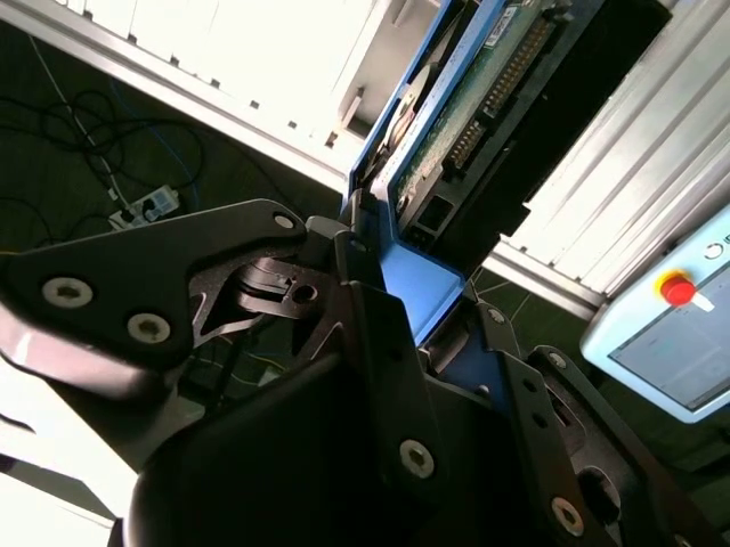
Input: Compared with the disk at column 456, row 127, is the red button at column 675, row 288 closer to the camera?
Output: no
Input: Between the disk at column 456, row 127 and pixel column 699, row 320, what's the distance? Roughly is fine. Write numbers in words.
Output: five hundred seventeen millimetres
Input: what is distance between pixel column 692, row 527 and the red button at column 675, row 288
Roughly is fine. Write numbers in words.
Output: four hundred fifty millimetres
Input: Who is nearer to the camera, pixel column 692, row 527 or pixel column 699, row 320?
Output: pixel column 692, row 527
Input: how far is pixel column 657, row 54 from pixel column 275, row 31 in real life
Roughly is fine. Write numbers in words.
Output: three hundred forty-one millimetres
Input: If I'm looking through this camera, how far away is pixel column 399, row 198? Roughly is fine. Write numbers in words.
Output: one hundred forty-nine millimetres
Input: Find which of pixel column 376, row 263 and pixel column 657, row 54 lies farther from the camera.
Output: pixel column 657, row 54
